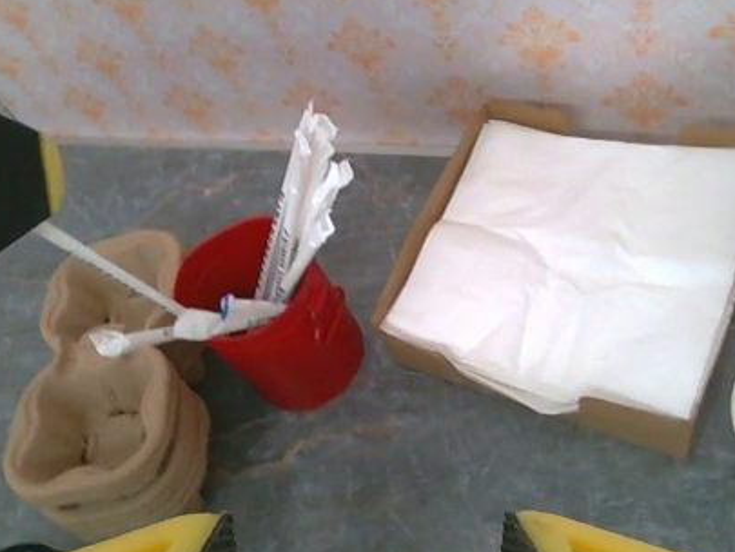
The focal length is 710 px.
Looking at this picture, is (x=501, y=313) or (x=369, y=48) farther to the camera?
(x=369, y=48)

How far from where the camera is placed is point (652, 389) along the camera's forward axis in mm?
400

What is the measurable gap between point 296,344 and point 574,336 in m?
0.174

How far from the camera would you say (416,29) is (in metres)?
0.543

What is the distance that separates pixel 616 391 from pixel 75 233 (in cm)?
54.5

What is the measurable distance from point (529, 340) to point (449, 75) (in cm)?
23.8

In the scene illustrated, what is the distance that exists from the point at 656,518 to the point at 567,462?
59 mm

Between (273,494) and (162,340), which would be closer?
(162,340)

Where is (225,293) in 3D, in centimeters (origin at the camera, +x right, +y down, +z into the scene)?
(-10.2, 1.2, 51.0)

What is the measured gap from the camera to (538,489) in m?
0.441

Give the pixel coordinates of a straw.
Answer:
(124, 278)

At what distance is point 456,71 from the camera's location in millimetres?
564

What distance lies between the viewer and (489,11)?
50.8cm

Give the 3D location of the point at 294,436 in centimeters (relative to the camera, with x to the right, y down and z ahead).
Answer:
(-5.3, 11.6, 51.2)

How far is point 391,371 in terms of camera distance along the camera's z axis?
1.697 ft

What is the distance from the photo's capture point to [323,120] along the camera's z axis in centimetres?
37.6

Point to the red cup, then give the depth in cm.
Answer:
(294, 358), 46.4 cm

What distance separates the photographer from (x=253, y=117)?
0.694 metres

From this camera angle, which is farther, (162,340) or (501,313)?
(501,313)
